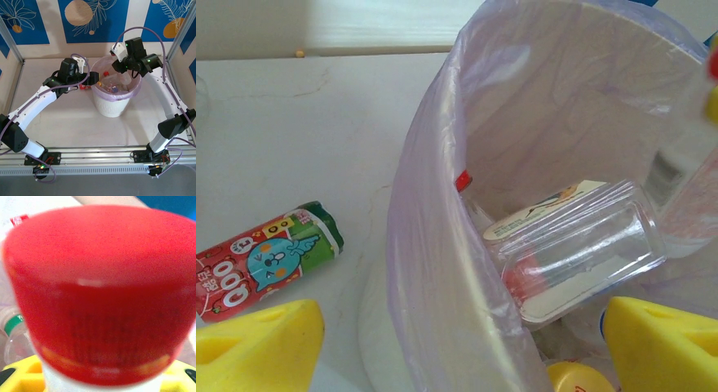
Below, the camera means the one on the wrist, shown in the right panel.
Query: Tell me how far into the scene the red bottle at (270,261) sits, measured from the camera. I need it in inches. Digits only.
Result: 10.7
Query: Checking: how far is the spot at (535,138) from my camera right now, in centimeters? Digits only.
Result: 27.0
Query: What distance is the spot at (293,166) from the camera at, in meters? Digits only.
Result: 0.378
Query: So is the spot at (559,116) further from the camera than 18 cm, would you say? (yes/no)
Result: Yes.
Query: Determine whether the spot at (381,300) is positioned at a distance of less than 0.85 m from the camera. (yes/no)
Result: Yes.
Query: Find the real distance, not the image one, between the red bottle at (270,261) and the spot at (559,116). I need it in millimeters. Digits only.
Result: 268
